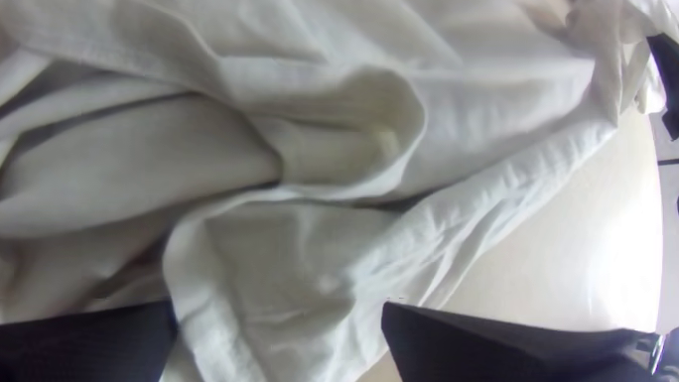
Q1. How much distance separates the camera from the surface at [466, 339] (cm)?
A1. 6.8 cm.

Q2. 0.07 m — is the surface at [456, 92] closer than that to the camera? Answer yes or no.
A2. No.

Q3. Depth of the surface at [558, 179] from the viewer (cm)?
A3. 15.9 cm.

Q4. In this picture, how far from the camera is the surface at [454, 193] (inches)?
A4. 5.1 in.

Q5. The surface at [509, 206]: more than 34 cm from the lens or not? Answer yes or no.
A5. No.

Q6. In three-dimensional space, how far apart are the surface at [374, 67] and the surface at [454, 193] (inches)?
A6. 2.3 in.

